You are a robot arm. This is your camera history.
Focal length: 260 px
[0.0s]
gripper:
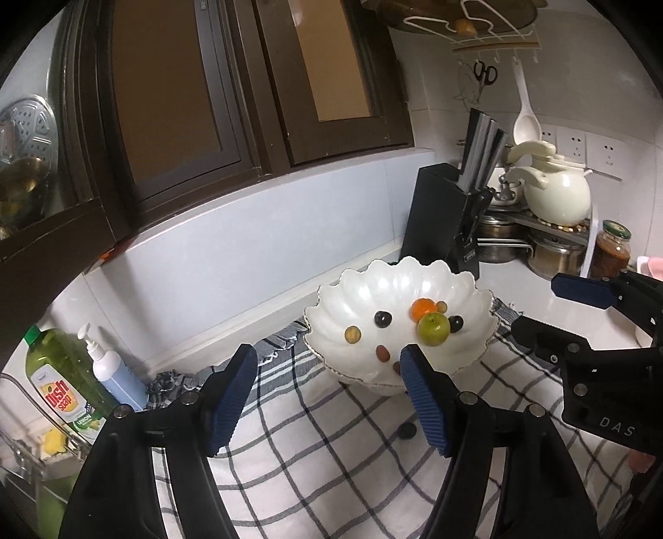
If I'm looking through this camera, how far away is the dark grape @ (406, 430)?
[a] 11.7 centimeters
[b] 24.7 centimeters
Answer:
b
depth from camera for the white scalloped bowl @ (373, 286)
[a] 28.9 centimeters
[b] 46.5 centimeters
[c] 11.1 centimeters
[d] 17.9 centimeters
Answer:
b
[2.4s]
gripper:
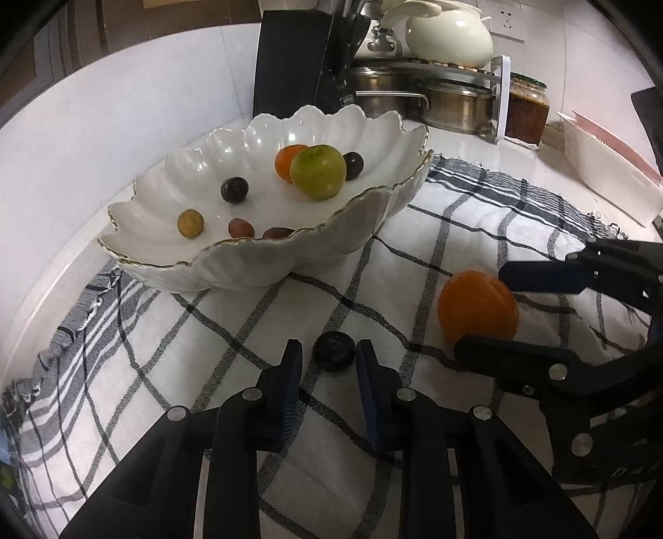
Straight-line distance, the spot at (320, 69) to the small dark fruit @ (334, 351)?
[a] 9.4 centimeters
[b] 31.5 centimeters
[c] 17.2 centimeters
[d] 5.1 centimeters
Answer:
b
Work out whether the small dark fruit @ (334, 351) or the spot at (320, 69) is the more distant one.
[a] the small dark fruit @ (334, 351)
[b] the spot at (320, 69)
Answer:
b
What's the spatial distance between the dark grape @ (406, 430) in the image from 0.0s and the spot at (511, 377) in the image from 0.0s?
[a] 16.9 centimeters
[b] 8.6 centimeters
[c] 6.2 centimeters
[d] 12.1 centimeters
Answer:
a
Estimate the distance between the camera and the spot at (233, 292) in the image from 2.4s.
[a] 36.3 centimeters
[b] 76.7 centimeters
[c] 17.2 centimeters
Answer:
c
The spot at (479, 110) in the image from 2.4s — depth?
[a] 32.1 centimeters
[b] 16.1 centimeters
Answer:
a
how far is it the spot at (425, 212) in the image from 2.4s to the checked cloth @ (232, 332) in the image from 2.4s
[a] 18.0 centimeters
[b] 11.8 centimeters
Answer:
a
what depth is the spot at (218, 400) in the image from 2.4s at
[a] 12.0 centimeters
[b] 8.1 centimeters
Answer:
a
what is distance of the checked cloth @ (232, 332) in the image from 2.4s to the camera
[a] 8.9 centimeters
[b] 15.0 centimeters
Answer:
b
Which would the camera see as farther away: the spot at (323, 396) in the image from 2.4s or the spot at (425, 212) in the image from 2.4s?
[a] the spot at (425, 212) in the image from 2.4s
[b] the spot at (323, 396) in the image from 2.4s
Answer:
a
